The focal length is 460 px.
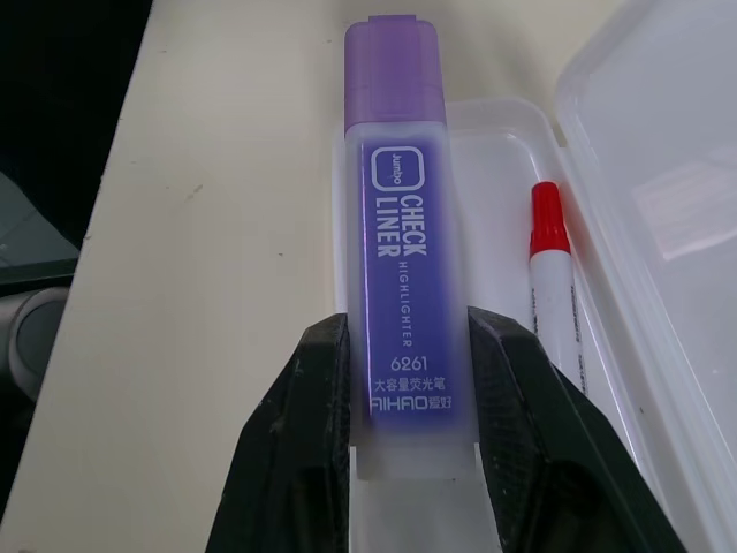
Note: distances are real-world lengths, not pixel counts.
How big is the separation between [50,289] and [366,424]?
0.276 m

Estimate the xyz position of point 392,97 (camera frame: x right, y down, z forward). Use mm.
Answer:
(7, -41, 105)

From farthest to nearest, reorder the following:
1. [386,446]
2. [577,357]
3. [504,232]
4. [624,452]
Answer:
[504,232]
[577,357]
[386,446]
[624,452]

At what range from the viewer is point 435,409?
87 millimetres

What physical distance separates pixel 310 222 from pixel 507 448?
0.395ft

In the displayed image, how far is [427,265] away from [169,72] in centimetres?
19.1

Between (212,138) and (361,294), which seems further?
(212,138)

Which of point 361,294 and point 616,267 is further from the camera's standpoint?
point 616,267

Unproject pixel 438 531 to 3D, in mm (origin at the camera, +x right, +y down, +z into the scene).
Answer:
(20, 67, 118)

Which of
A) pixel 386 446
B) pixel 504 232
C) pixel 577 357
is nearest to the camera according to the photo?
pixel 386 446

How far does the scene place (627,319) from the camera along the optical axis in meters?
0.139

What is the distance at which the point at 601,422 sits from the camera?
0.064 meters

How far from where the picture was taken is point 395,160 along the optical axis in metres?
0.100

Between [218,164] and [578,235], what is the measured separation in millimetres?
142

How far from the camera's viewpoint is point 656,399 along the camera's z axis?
0.425 ft

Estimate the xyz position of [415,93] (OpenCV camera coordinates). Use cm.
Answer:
(1.2, -4.2, 10.6)

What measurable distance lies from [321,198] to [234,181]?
0.123ft

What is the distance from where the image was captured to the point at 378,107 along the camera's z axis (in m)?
0.105

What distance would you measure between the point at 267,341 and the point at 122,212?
8.4cm

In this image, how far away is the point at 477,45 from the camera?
221 mm

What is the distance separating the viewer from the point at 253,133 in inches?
7.77

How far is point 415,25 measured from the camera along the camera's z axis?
0.112m
